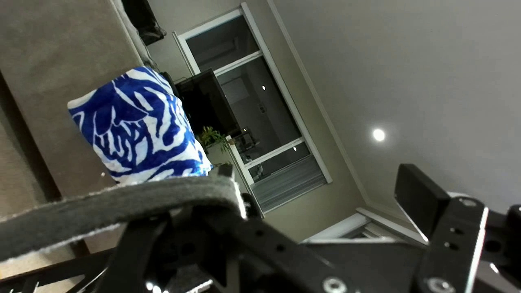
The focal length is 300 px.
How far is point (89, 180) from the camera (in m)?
1.487
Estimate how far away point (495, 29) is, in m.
1.541
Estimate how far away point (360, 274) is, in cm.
8.3
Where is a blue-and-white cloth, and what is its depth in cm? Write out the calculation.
Position in the image: (129, 117)
Edge pixels: (100, 157), (184, 114)
Apparent size = sqrt((184 - 100)^2 + (157 - 114)^2) = 94 px
True size: about 43.6 cm
Distance from the camera = focal length * true size / apparent size = 300 * 43.6 / 94 = 139.1 cm
